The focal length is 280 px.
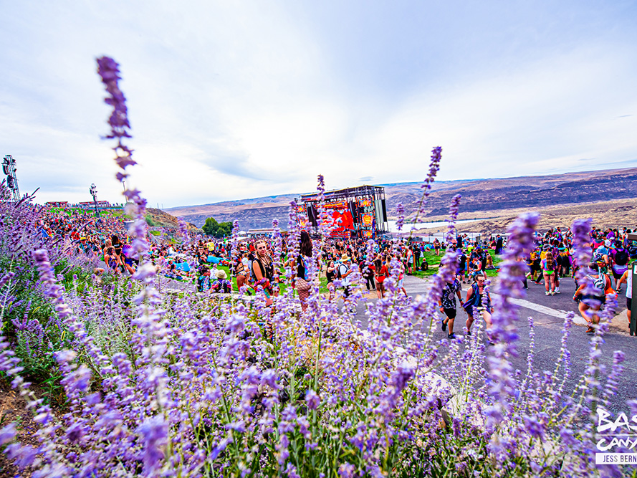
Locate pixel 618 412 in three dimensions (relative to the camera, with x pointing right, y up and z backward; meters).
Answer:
(4.16, -2.41, -3.94)

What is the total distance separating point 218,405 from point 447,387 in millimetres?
2318

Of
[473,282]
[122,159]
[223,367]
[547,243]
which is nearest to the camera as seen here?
[122,159]

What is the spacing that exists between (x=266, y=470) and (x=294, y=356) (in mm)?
676

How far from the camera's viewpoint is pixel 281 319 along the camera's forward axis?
2199mm

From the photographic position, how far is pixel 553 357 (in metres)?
5.64

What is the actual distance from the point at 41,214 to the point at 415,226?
8.62 meters

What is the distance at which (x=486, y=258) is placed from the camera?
631 inches

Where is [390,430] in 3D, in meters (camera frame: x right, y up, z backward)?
(0.39, -1.03, -1.52)

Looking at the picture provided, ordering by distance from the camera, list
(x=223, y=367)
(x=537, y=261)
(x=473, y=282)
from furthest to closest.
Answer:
1. (x=537, y=261)
2. (x=473, y=282)
3. (x=223, y=367)

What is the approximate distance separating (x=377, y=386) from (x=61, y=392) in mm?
3795

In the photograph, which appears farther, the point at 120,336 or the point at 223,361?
the point at 120,336

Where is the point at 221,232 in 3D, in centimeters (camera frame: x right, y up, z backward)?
(-2659, 163, -7792)

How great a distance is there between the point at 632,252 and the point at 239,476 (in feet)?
79.7

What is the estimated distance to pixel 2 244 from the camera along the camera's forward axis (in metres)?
4.46

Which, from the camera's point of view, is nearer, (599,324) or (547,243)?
(599,324)

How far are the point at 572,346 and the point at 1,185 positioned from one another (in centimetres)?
1285

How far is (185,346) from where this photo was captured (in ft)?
5.18

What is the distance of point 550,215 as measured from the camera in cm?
7796

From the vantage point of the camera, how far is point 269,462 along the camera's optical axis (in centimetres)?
170

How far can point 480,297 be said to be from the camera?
6468 millimetres

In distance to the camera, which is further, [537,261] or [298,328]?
[537,261]

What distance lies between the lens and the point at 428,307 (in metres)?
1.75
